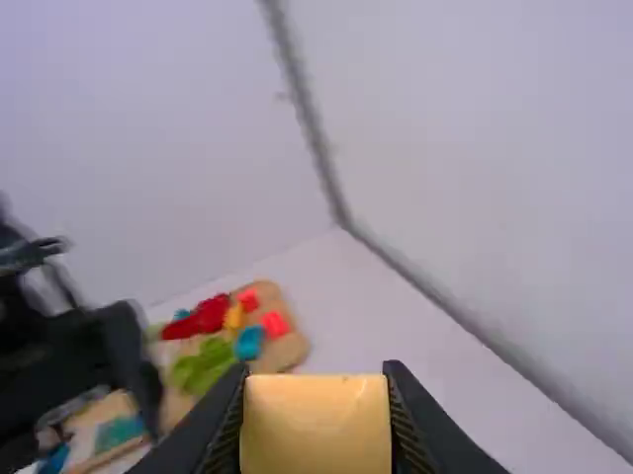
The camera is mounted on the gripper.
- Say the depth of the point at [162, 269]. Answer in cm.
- About 81.2 centimetres.
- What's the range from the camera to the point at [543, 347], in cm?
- About 39.9 centimetres.
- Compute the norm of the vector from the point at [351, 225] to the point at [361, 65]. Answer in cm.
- About 40.5 centimetres.
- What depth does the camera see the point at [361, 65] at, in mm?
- About 533 millimetres.
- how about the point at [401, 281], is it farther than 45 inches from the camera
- No.
